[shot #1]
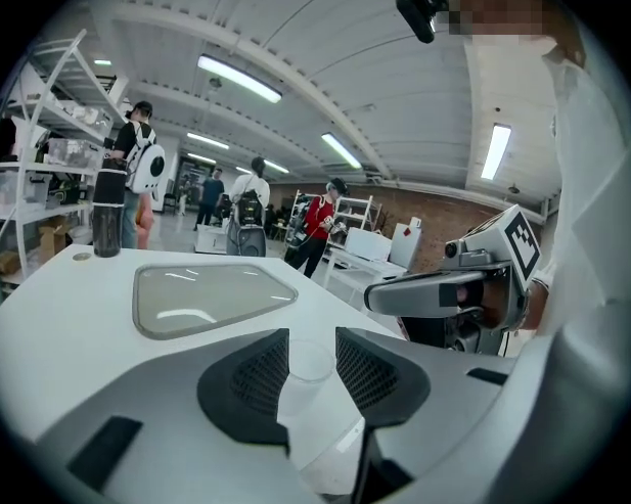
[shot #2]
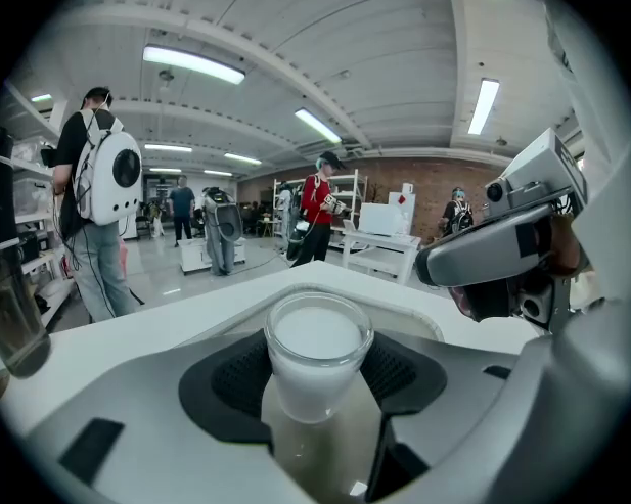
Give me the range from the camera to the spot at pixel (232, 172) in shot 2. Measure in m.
About 5.29 m

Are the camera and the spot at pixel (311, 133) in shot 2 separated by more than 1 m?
Yes

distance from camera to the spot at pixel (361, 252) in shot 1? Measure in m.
About 1.47 m

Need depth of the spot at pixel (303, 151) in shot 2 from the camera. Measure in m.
About 4.08 m

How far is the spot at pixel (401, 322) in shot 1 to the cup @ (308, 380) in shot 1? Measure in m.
About 0.15 m

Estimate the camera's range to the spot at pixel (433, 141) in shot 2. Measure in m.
About 2.59 m

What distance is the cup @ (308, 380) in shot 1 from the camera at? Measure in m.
About 0.19 m

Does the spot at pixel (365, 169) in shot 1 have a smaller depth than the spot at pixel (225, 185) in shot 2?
Yes

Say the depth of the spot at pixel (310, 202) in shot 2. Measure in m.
About 1.61 m

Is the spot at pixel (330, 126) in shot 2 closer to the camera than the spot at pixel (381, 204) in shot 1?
Yes

